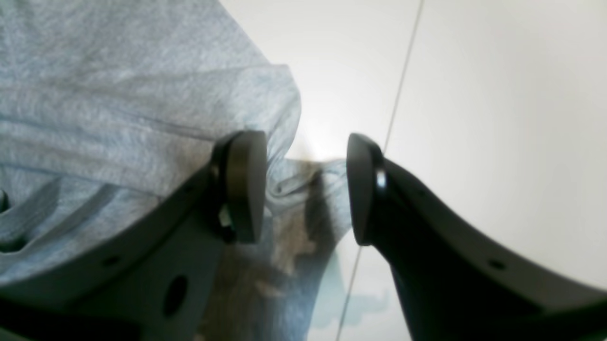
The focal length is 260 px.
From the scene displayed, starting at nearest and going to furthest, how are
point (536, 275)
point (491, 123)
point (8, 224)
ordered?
point (536, 275) → point (8, 224) → point (491, 123)

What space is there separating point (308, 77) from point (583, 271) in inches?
11.12

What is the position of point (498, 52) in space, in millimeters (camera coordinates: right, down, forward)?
(157, -96, 209)

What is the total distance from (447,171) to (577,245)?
136mm

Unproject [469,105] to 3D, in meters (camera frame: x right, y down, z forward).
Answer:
(0.131, -0.052, 0.204)

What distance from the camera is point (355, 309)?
0.619ft

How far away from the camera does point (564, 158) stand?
0.215 m

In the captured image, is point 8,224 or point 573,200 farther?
point 573,200

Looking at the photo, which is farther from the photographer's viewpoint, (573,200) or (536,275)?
(573,200)

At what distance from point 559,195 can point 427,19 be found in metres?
0.182

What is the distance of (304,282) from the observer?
0.587 ft

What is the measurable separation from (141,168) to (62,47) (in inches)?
3.72

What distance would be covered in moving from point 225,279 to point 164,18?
177mm

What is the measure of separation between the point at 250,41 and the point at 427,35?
0.135 m

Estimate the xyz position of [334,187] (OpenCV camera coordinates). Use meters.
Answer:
(0.021, 0.011, 0.180)

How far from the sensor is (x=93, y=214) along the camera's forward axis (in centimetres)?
16.6

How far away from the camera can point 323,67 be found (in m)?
0.189

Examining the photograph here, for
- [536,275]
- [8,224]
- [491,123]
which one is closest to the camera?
[536,275]

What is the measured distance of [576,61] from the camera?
0.720ft

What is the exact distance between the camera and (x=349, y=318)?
7.39 inches

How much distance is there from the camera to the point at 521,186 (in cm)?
20.9

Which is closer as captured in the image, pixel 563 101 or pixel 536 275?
pixel 536 275

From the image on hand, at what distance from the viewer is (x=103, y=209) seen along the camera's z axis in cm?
16.8
